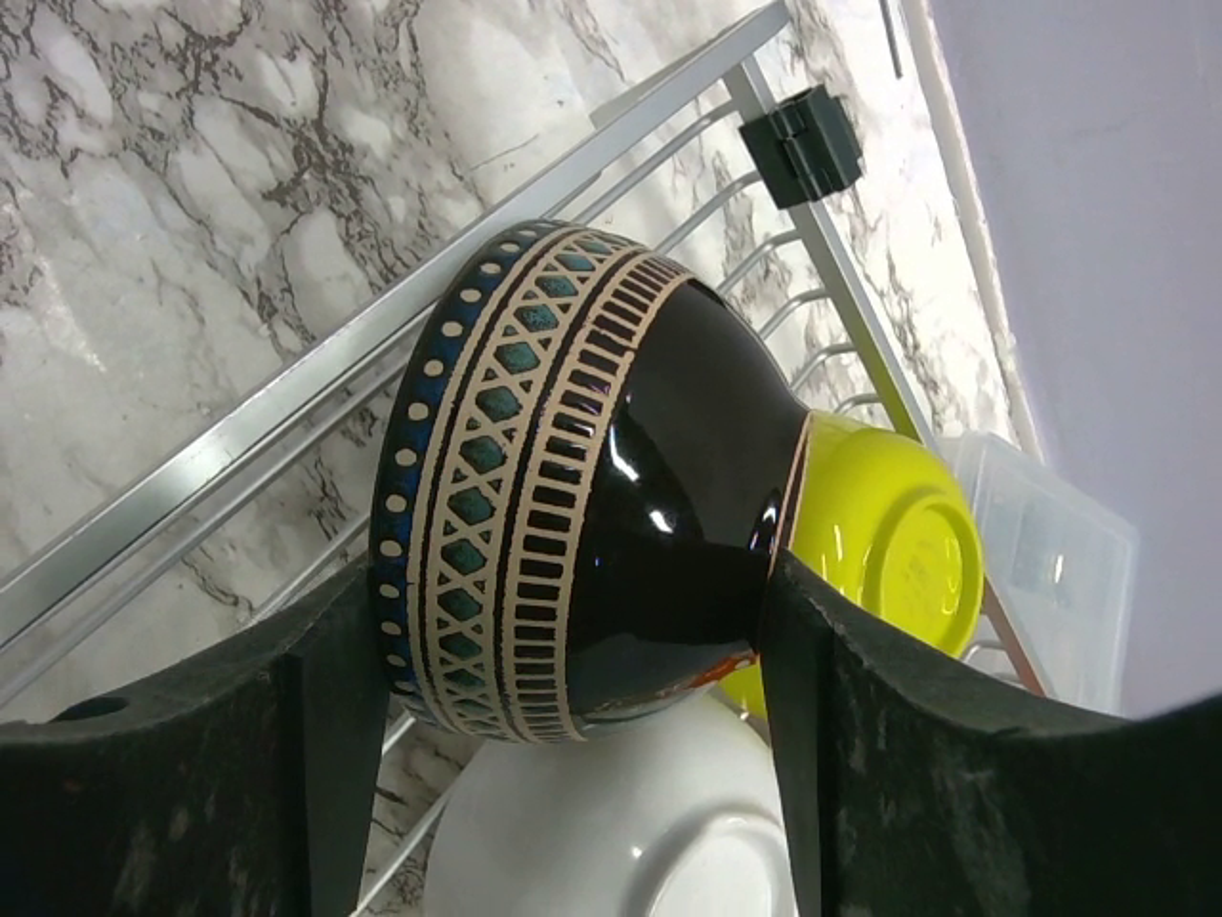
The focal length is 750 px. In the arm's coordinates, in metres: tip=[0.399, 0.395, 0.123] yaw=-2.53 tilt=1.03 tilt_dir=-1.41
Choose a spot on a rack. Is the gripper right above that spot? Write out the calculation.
Rack: pixel (90, 574)
Going straight down, the gripper lands at: (587, 562)
Gap right in the image ≈ -0.082 m
Gap up in the image ≈ 0.004 m
Image right, in the arm's axes = (cos(yaw), sin(yaw)) = (cos(-2.53), sin(-2.53)) = (-0.819, -0.574)
Image up, in the arm's axes = (-sin(yaw), cos(yaw)) = (0.574, -0.819)
Move = gap right × image right + gap up × image up = -0.082 × (-0.819, -0.574) + 0.004 × (0.574, -0.819) = (0.069, 0.044) m
Target = tip + move = (0.399, 0.395) + (0.069, 0.044) = (0.468, 0.439) m
Distance to move = √(0.069² + 0.044²) = 0.082 m
Lined up (within 0.02 m)? 0.082 ≥ 0.02, so no
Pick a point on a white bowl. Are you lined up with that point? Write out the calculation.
White bowl: pixel (652, 820)
Going straight down, the gripper lands at: (587, 562)
Gap right in the image ≈ 0.028 m
Gap up in the image ≈ -0.065 m
Image right, in the arm's axes = (cos(yaw), sin(yaw)) = (cos(-2.53), sin(-2.53)) = (-0.819, -0.574)
Image up, in the arm's axes = (-sin(yaw), cos(yaw)) = (0.574, -0.819)
Move = gap right × image right + gap up × image up = 0.028 × (-0.819, -0.574) + (-0.065) × (0.574, -0.819) = (-0.060, 0.037) m
Target = tip + move = (0.399, 0.395) + (-0.060, 0.037) = (0.339, 0.432) m
Distance to move = √((-0.060)² + 0.037²) = 0.070 m
Lined up (within 0.02 m)? 0.070 ≥ 0.02, so no
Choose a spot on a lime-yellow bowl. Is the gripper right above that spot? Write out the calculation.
Lime-yellow bowl: pixel (884, 526)
Going straight down, the gripper lands at: (587, 562)
Gap right in the image ≈ 0.113 m
Gap up in the image ≈ 0.001 m
Image right, in the arm's axes = (cos(yaw), sin(yaw)) = (cos(-2.53), sin(-2.53)) = (-0.819, -0.574)
Image up, in the arm's axes = (-sin(yaw), cos(yaw)) = (0.574, -0.819)
Move = gap right × image right + gap up × image up = 0.113 × (-0.819, -0.574) + 0.001 × (0.574, -0.819) = (-0.092, -0.066) m
Target = tip + move = (0.399, 0.395) + (-0.092, -0.066) = (0.307, 0.329) m
Distance to move = √((-0.092)² + (-0.066)²) = 0.113 m
Lined up (within 0.02 m)? 0.113 ≥ 0.02, so no
